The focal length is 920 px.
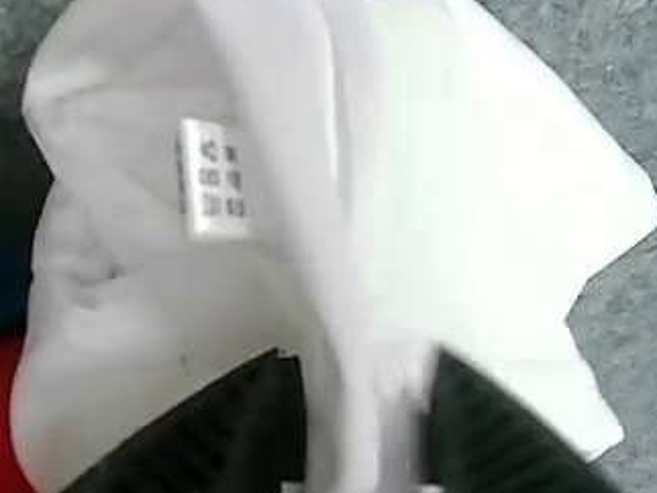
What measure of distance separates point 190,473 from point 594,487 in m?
0.045

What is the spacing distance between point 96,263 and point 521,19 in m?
0.102

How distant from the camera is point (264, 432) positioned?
0.118 m

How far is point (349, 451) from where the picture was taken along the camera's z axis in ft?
0.398

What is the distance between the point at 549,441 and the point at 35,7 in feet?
0.338

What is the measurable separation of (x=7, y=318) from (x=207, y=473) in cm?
8.9

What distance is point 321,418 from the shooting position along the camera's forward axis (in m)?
0.126

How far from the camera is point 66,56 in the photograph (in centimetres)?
13.5

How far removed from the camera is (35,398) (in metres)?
0.145

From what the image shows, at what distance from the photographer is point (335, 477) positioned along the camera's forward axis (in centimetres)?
12.1

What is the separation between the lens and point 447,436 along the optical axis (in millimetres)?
113

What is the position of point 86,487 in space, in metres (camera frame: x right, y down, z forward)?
(-0.026, 0.026, 0.102)

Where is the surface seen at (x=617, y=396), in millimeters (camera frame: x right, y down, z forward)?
(94, 49, 297)

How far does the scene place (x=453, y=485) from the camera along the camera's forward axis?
104 millimetres

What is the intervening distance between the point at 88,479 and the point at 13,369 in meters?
0.059

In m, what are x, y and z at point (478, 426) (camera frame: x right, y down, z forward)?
(0.018, 0.022, 0.113)

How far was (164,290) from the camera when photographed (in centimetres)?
13.8
